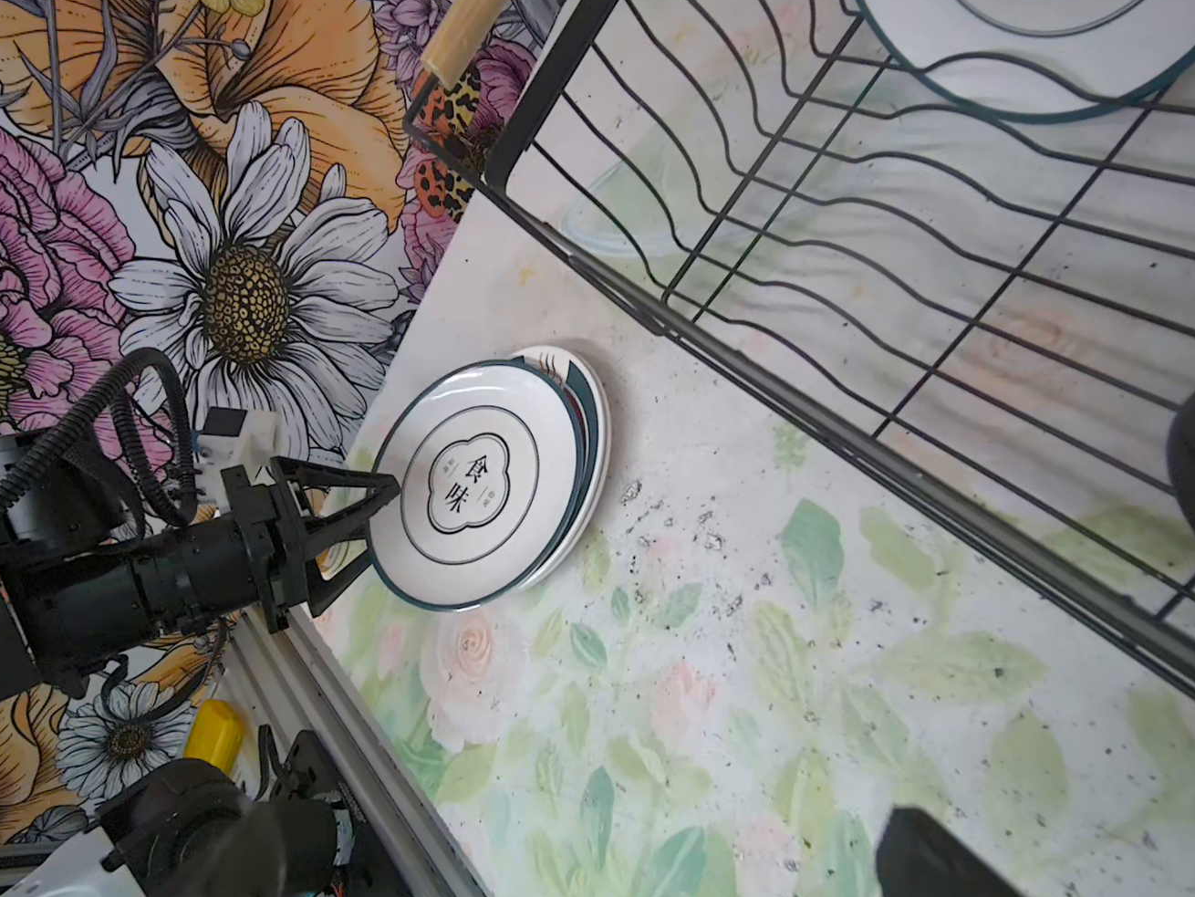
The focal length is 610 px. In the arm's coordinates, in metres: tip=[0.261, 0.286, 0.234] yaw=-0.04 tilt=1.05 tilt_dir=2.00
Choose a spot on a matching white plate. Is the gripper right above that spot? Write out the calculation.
Matching white plate: at (481, 492)
Going straight down, the gripper lands at: (910, 806)
Error right in the picture ≈ -0.260 m
Error up in the picture ≈ 0.204 m
Picture right, in the arm's axes = (cos(yaw), sin(yaw)) = (cos(-0.04), sin(-0.04)) = (0.999, -0.040)
Picture up, in the arm's axes = (-sin(yaw), cos(yaw)) = (0.040, 0.999)
Move = error right × picture right + error up × picture up = -0.260 × (0.999, -0.040) + 0.204 × (0.040, 0.999) = (-0.252, 0.214) m
Target = tip + move = (0.261, 0.286) + (-0.252, 0.214) = (0.009, 0.500) m
Distance to move = √((-0.252)² + 0.214²) = 0.331 m
Lined up (within 0.02 m)? 0.331 ≥ 0.02, so no
